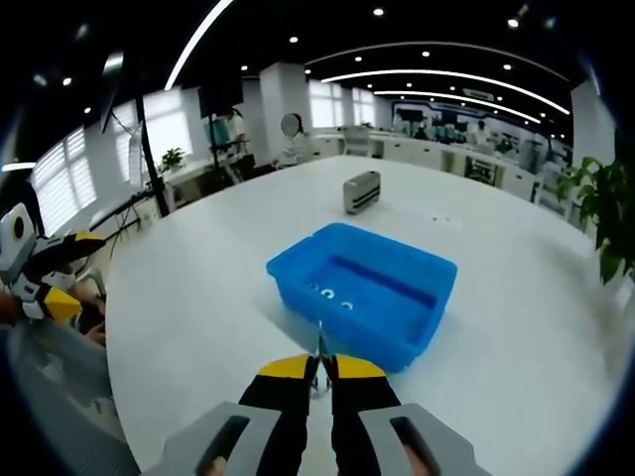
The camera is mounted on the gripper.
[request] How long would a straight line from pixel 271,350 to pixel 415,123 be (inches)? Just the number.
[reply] 228.8
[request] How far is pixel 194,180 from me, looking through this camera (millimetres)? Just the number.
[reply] 2287
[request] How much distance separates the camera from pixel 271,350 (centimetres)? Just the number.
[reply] 18.5
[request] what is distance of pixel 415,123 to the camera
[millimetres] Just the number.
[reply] 4171
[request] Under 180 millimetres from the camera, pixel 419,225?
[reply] Nope
